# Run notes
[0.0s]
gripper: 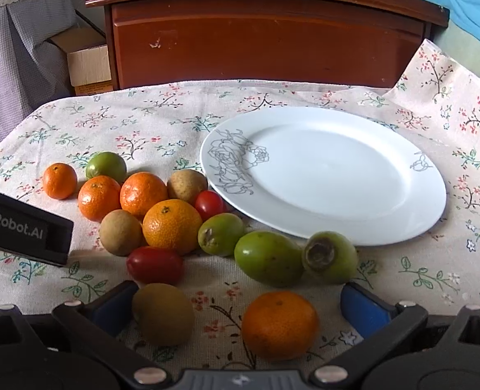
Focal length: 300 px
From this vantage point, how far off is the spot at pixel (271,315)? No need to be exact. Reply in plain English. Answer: The spot at pixel (271,315) lies at roughly 118 mm from the camera.
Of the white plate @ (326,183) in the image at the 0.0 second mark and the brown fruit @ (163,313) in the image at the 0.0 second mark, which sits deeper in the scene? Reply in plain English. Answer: In terms of distance to the camera, between the white plate @ (326,183) in the image at the 0.0 second mark and the brown fruit @ (163,313) in the image at the 0.0 second mark the larger belongs to the white plate.
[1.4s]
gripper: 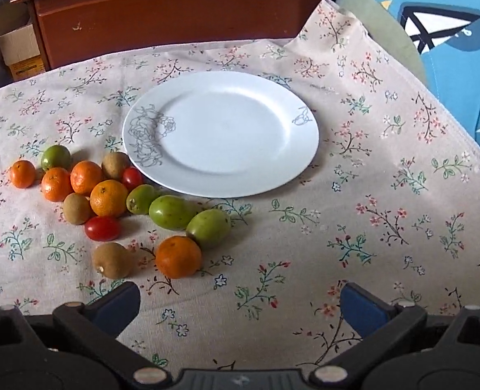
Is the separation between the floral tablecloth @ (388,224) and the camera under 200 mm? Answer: No
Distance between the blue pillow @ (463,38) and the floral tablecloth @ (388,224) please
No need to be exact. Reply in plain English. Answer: The distance from the blue pillow @ (463,38) to the floral tablecloth @ (388,224) is 201 mm.
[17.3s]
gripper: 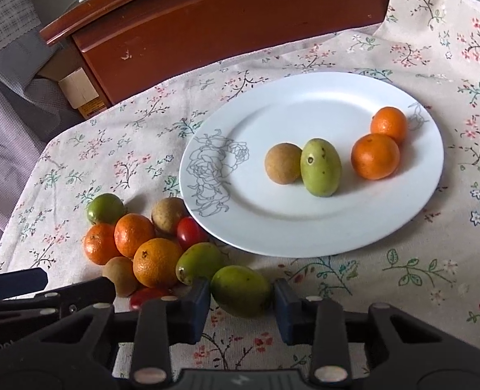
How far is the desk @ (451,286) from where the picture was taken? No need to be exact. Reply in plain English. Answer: The desk @ (451,286) is at a depth of 135 mm.
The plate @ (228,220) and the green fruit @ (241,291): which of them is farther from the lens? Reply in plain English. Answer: In terms of distance to the camera, between the plate @ (228,220) and the green fruit @ (241,291) the larger belongs to the plate.
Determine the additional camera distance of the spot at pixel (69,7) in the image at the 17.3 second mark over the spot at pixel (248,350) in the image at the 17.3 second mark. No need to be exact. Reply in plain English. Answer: The depth of the spot at pixel (69,7) in the image at the 17.3 second mark exceeds that of the spot at pixel (248,350) in the image at the 17.3 second mark by 479 mm.
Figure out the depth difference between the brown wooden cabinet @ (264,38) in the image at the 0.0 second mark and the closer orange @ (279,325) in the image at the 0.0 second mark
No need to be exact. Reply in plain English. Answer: The depth of the brown wooden cabinet @ (264,38) in the image at the 0.0 second mark exceeds that of the orange @ (279,325) in the image at the 0.0 second mark by 253 mm.
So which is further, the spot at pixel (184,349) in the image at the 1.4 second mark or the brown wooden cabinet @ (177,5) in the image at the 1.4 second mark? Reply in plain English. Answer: Ranking the spot at pixel (184,349) in the image at the 1.4 second mark and the brown wooden cabinet @ (177,5) in the image at the 1.4 second mark by depth, the farther comes out as the brown wooden cabinet @ (177,5) in the image at the 1.4 second mark.
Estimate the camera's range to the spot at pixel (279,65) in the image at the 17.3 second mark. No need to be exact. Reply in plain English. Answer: By my estimate, the spot at pixel (279,65) in the image at the 17.3 second mark is 350 mm from the camera.
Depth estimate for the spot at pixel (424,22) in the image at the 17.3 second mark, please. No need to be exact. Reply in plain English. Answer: The estimated depth of the spot at pixel (424,22) in the image at the 17.3 second mark from the camera is 273 mm.
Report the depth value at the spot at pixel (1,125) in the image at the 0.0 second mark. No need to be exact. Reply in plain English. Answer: The spot at pixel (1,125) in the image at the 0.0 second mark lies at roughly 455 mm from the camera.
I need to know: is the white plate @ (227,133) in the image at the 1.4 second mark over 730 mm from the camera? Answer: No
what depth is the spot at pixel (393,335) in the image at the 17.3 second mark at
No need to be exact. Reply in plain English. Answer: Measured from the camera, the spot at pixel (393,335) in the image at the 17.3 second mark is 66 mm away.
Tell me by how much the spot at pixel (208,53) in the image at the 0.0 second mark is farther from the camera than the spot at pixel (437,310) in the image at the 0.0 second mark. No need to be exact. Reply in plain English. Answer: The spot at pixel (208,53) in the image at the 0.0 second mark is more remote from the camera than the spot at pixel (437,310) in the image at the 0.0 second mark by 243 mm.
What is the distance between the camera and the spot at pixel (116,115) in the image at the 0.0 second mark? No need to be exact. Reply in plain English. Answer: In camera coordinates, the spot at pixel (116,115) in the image at the 0.0 second mark has a depth of 351 mm.
